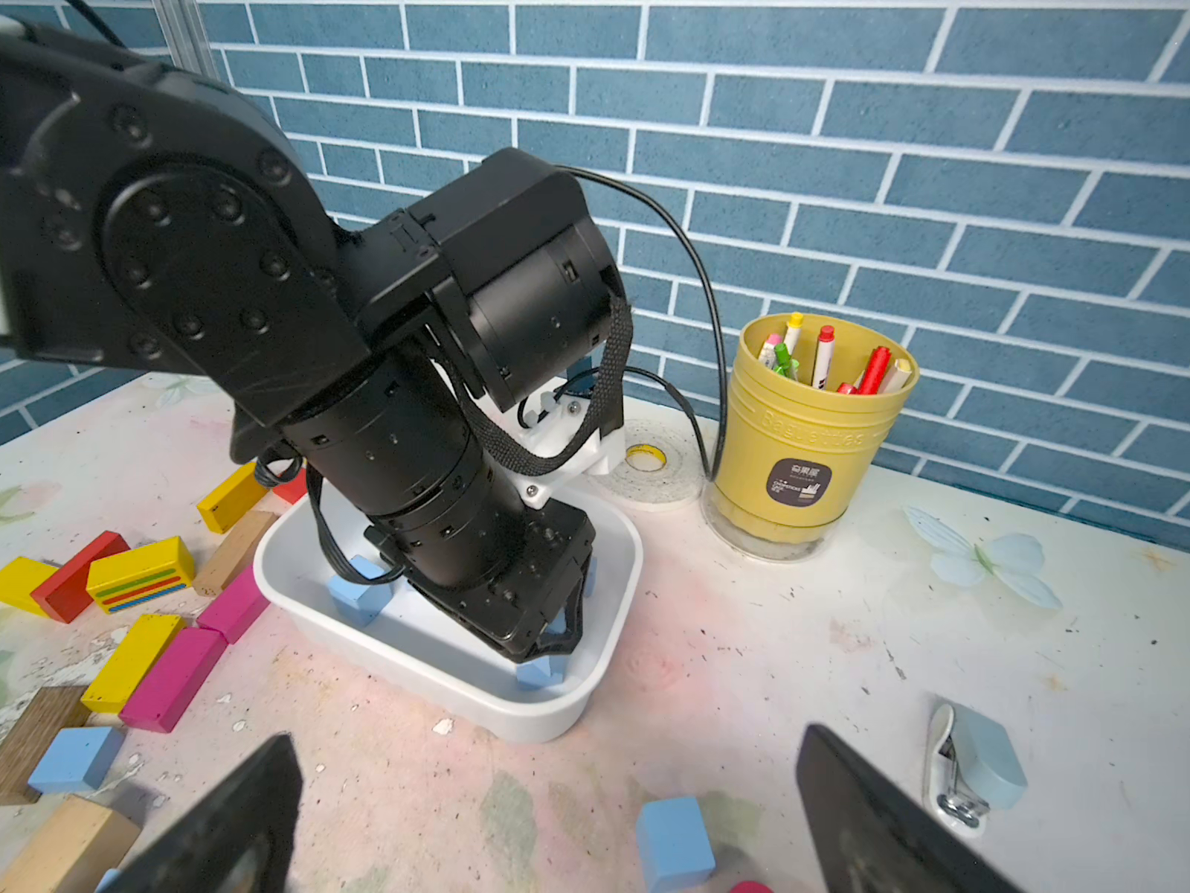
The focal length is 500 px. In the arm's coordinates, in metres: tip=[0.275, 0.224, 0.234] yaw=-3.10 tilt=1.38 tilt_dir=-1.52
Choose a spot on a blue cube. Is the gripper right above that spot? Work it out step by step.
Blue cube: at (673, 844)
Spot straight below the gripper: below the image
Gap right in the image ≈ 0.067 m
Gap up in the image ≈ 0.047 m
Image right, in the arm's axes = (cos(yaw), sin(yaw)) = (cos(-3.10), sin(-3.10)) = (-0.999, -0.042)
Image up, in the arm's axes = (-sin(yaw), cos(yaw)) = (0.042, -0.999)
Move = gap right × image right + gap up × image up = 0.067 × (-0.999, -0.042) + 0.047 × (0.042, -0.999) = (-0.065, -0.050) m
Goal = tip + move = (0.275, 0.224) + (-0.065, -0.050) = (0.210, 0.174) m
Distance to move = √((-0.065)² + (-0.050)²) = 0.082 m
Lined up (within 0.02 m)? 0.082 ≥ 0.02, so no
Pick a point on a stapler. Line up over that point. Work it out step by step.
Stapler: at (975, 764)
Spot straight below the gripper: below the image
Gap right in the image ≈ 0.231 m
Gap up in the image ≈ 0.078 m
Image right, in the arm's axes = (cos(yaw), sin(yaw)) = (cos(-3.10), sin(-3.10)) = (-0.999, -0.042)
Image up, in the arm's axes = (-sin(yaw), cos(yaw)) = (0.042, -0.999)
Move = gap right × image right + gap up × image up = 0.231 × (-0.999, -0.042) + 0.078 × (0.042, -0.999) = (-0.227, -0.088) m
Goal = tip + move = (0.275, 0.224) + (-0.227, -0.088) = (0.048, 0.136) m
Distance to move = √((-0.227)² + (-0.088)²) = 0.243 m
Lined up before moving (within 0.02 m)? 0.243 ≥ 0.02, so no
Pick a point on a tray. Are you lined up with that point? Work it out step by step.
Tray: at (532, 721)
Spot straight below the gripper: below the image
Gap right in the image ≈ -0.004 m
Gap up in the image ≈ 0.092 m
Image right, in the arm's axes = (cos(yaw), sin(yaw)) = (cos(-3.10), sin(-3.10)) = (-0.999, -0.042)
Image up, in the arm's axes = (-sin(yaw), cos(yaw)) = (0.042, -0.999)
Move = gap right × image right + gap up × image up = -0.004 × (-0.999, -0.042) + 0.092 × (0.042, -0.999) = (0.008, -0.092) m
Goal = tip + move = (0.275, 0.224) + (0.008, -0.092) = (0.283, 0.132) m
Distance to move = √(0.008² + (-0.092)²) = 0.092 m
Lined up (within 0.02 m)? 0.092 ≥ 0.02, so no
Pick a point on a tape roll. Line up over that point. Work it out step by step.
Tape roll: at (647, 465)
Spot straight below the gripper: below the image
Gap right in the image ≈ 0.106 m
Gap up in the image ≈ 0.356 m
Image right, in the arm's axes = (cos(yaw), sin(yaw)) = (cos(-3.10), sin(-3.10)) = (-0.999, -0.042)
Image up, in the arm's axes = (-sin(yaw), cos(yaw)) = (0.042, -0.999)
Move = gap right × image right + gap up × image up = 0.106 × (-0.999, -0.042) + 0.356 × (0.042, -0.999) = (-0.091, -0.360) m
Goal = tip + move = (0.275, 0.224) + (-0.091, -0.360) = (0.184, -0.136) m
Distance to move = √((-0.091)² + (-0.360)²) = 0.371 m
Lined up before moving (within 0.02 m)? 0.371 ≥ 0.02, so no
